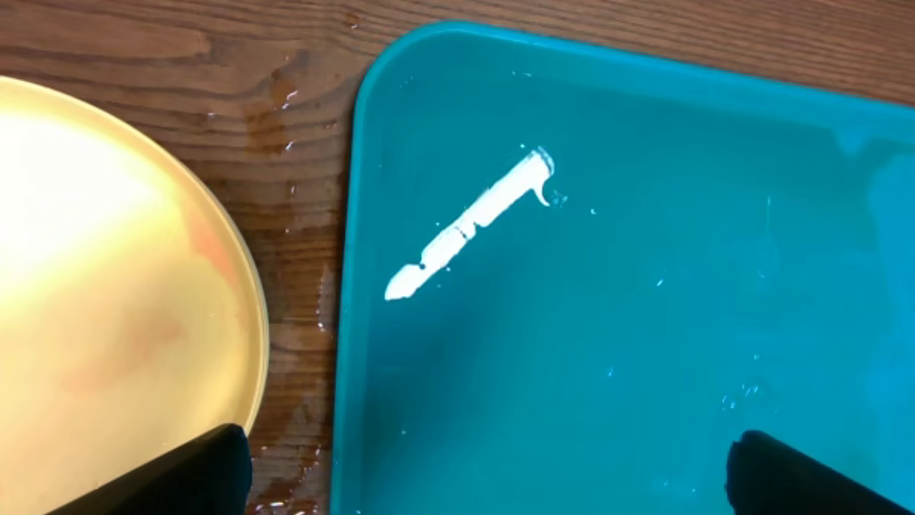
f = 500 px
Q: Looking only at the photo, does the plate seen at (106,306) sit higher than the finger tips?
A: Yes
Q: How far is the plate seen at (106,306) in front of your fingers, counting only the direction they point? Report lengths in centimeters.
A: 9.7
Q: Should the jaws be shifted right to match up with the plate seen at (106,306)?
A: No
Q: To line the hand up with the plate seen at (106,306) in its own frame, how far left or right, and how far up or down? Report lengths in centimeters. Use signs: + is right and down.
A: (-15.1, 2.3)
